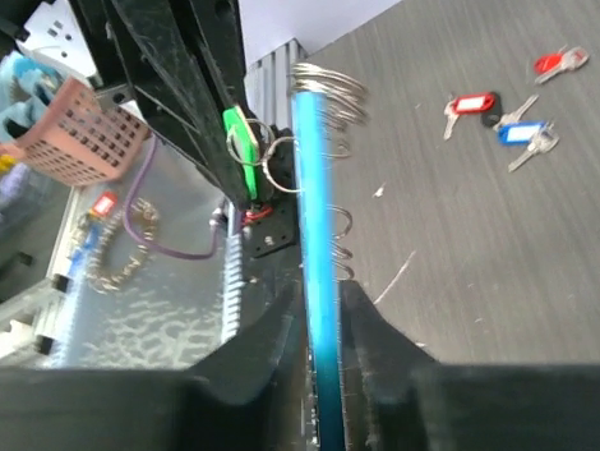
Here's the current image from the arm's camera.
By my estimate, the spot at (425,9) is twenty-seven inches from the camera.
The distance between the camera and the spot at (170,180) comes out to thirty-four inches.
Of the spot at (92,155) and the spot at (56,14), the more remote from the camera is the spot at (92,155).
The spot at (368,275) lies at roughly twenty-one inches from the camera.
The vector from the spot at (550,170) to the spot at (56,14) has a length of twenty inches.
